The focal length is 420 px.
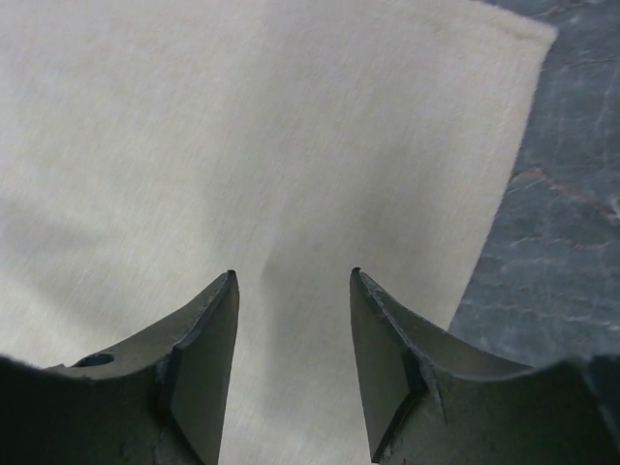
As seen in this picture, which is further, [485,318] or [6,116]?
[6,116]

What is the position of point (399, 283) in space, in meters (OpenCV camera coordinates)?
(0.035, 0.020, 0.166)

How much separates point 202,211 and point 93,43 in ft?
0.30

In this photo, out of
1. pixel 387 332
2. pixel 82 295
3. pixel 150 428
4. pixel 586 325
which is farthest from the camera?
pixel 82 295

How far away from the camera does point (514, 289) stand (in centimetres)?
16.2

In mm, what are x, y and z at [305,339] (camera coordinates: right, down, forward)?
(-2, 43, 170)

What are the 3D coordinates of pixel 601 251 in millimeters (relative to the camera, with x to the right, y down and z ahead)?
(109, 7, 159)

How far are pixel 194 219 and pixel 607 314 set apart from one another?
16.5 cm

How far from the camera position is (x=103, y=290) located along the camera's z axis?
17.9 cm

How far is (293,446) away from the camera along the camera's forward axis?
17.0 cm

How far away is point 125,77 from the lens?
0.589 feet

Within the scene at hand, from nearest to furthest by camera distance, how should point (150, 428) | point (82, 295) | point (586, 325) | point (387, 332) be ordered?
point (150, 428) → point (387, 332) → point (586, 325) → point (82, 295)

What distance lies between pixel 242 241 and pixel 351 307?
52 millimetres

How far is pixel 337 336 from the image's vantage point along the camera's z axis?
16.8 cm

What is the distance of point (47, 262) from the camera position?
18.2 cm

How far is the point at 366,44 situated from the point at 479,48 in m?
0.04

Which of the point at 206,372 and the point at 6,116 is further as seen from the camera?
the point at 6,116

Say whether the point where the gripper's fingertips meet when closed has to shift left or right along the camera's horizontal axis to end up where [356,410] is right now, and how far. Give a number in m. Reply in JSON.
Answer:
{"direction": "right", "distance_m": 0.024}

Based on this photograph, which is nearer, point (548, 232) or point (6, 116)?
point (548, 232)

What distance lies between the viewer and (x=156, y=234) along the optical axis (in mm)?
177

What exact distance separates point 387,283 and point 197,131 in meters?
0.10

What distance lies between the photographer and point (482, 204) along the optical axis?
163mm

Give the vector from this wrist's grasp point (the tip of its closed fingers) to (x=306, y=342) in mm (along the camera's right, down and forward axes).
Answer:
(4, 27, 20)

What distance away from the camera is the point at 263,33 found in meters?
0.17

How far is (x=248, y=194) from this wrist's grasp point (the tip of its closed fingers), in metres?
0.04

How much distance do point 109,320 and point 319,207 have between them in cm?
10.3

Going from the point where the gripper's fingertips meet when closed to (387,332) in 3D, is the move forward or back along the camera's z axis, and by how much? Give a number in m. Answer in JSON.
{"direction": "back", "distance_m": 0.057}
